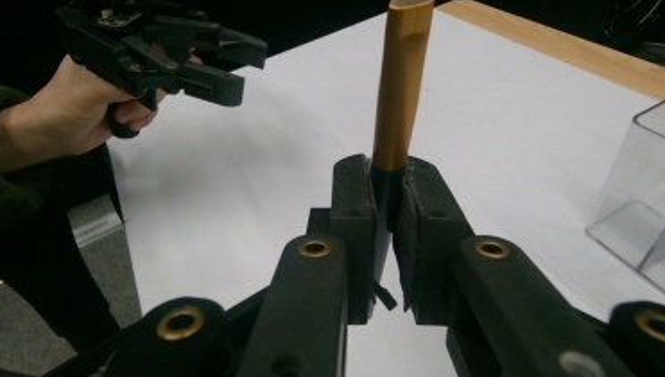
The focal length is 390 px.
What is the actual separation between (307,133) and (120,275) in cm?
102.5

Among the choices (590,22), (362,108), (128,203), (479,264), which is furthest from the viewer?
(590,22)

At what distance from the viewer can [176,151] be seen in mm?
429

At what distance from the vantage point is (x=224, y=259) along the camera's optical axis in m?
0.32

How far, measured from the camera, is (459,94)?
42.4cm

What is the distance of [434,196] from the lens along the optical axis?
0.282ft

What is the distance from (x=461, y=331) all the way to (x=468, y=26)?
549 mm

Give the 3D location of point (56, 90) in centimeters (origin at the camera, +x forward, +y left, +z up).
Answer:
(30.4, 21.1, 7.5)

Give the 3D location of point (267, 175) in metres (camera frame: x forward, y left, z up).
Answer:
(0.379, 0.061, 0.013)

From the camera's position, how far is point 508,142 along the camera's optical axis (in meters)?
0.36

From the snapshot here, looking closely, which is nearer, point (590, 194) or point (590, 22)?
point (590, 194)

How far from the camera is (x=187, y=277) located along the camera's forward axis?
31.2 centimetres

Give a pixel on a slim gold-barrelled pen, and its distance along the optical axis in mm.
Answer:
(404, 79), 80 mm

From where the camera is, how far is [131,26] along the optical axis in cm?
26.8

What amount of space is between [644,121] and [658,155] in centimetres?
2.3

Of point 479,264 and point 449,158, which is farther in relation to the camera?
point 449,158

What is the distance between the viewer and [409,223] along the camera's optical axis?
8.6cm

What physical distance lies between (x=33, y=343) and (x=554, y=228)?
1.37m
